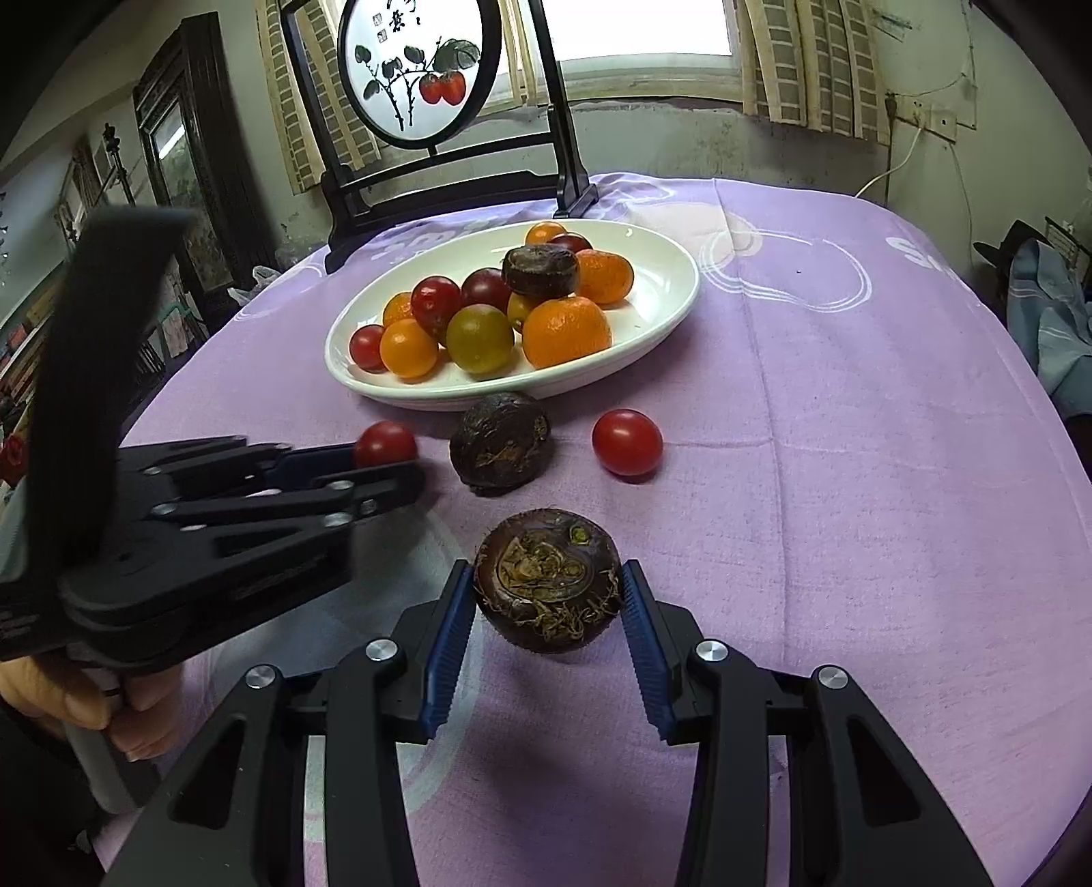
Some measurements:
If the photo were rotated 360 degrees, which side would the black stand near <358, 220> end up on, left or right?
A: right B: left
B
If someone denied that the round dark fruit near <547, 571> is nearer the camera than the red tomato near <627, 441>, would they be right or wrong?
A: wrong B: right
A
